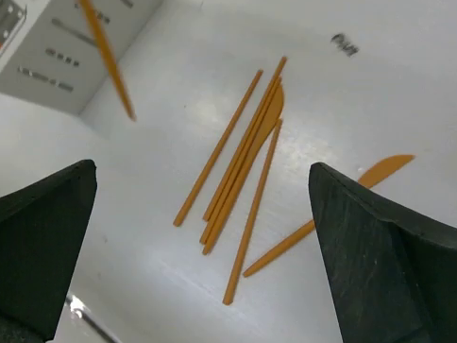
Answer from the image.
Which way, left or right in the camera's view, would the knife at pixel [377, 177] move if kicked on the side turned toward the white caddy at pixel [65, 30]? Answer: Right.
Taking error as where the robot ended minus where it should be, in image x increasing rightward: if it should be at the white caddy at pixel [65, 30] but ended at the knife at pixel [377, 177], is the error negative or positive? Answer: Positive.
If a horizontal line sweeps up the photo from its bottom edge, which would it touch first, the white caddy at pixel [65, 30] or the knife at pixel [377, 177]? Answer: The knife.
